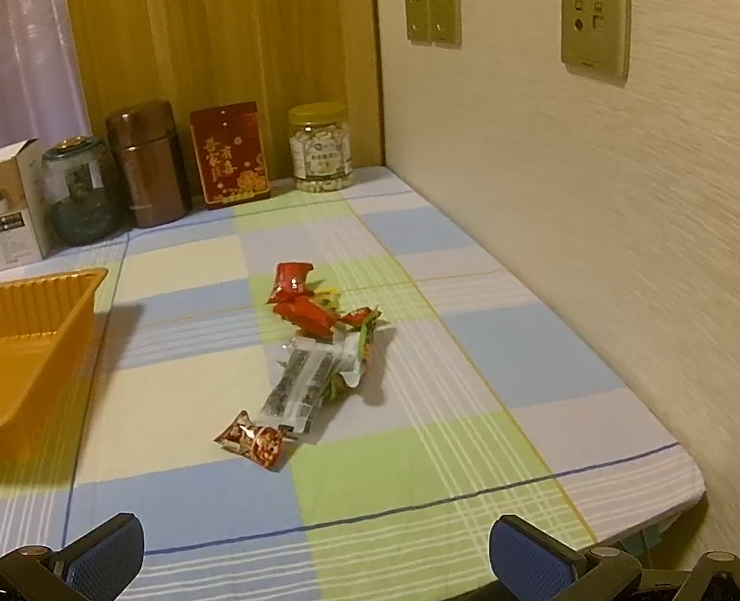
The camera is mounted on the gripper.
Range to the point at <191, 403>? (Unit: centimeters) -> 42.4 cm or so.
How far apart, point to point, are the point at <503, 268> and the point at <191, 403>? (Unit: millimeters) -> I'd say 384 mm.
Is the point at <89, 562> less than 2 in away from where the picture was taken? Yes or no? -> No.
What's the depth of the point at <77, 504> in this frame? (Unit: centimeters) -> Its depth is about 32.6 cm.
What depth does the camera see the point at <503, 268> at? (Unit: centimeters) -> 61.6 cm.
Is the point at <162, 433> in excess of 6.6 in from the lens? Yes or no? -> Yes.
